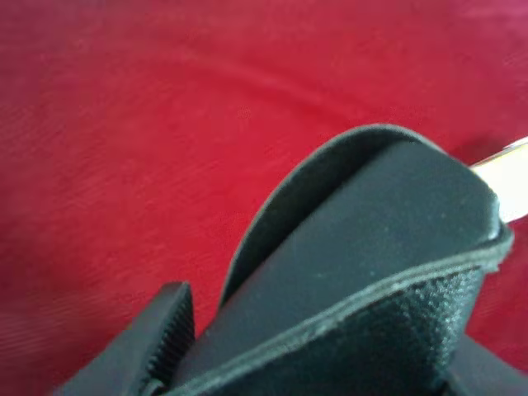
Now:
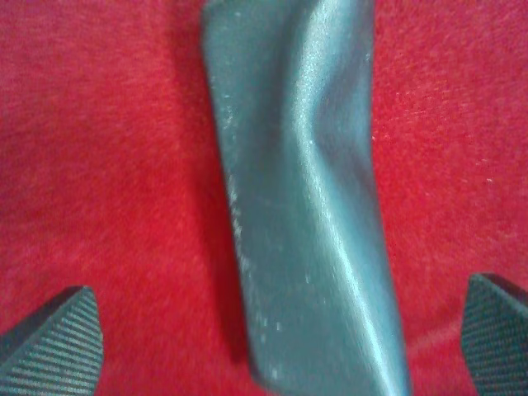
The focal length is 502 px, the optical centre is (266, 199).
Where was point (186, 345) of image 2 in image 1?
out of view
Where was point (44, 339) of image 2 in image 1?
on the gripper
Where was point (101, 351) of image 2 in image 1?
on the gripper
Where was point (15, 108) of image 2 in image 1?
out of view
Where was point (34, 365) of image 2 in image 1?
on the gripper
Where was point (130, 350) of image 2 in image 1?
out of view
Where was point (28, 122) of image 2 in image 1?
out of view
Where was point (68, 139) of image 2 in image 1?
out of view
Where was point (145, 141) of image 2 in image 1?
out of view
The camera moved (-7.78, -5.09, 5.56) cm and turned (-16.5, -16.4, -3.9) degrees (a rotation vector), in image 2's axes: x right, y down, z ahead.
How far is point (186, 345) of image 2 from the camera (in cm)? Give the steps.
Same point in image 1: out of view, so can't triangulate
Depth ~ 23.4 cm
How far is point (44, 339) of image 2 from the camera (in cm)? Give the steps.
Same point in image 1: it moves with the camera, so can't triangulate
Depth ~ 9.4 cm
